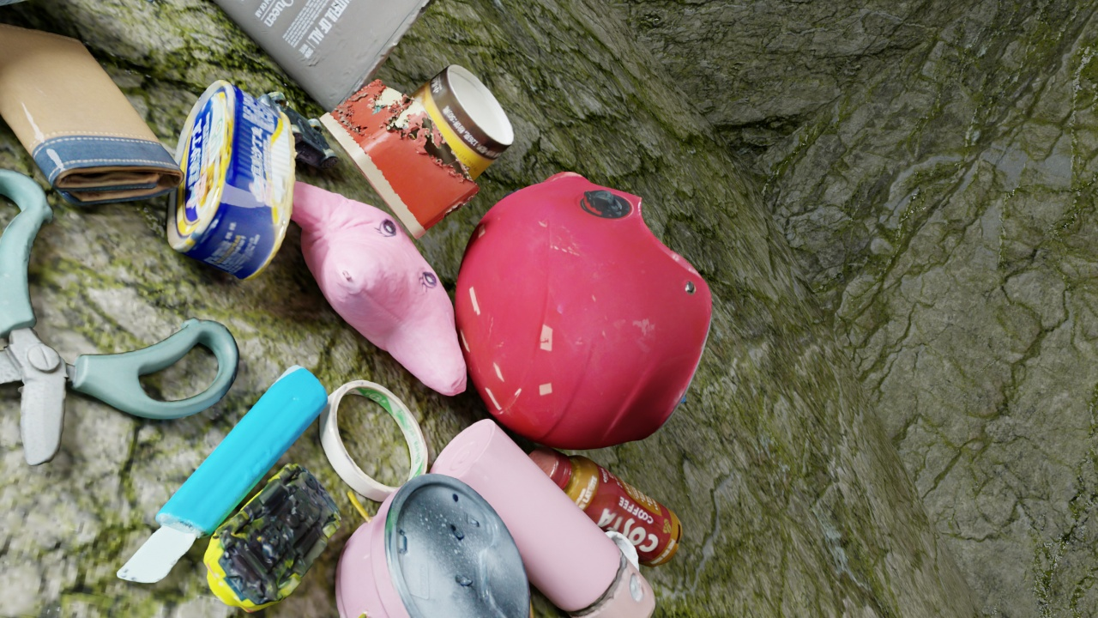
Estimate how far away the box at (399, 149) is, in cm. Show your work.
Edges: (355, 92), (451, 213)
Physical size ~ 12.2 cm
Size in pixels = sqrt((451 - 355)**2 + (213 - 92)**2) = 154 px
Focal length ~ 790 px
Depth = focal length * physical size / size in pixels = 790 * 12.2 / 154 = 62.6 cm
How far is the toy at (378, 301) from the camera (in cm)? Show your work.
Edges: (298, 181), (452, 395)
Physical size ~ 19.4 cm
Size in pixels = sqrt((452 - 298)**2 + (395 - 181)**2) = 264 px
Depth = focal length * physical size / size in pixels = 790 * 19.4 / 264 = 58.1 cm
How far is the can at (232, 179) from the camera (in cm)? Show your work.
Edges: (248, 93), (220, 269)
Physical size ~ 11.7 cm
Size in pixels = sqrt((248 - 220)**2 + (269 - 93)**2) = 178 px
Depth = focal length * physical size / size in pixels = 790 * 11.7 / 178 = 51.9 cm
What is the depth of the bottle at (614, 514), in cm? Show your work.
Edges: (542, 447), (671, 559)
Physical size ~ 14.9 cm
Size in pixels = sqrt((671 - 542)**2 + (559 - 447)**2) = 171 px
Depth = focal length * physical size / size in pixels = 790 * 14.9 / 171 = 68.8 cm
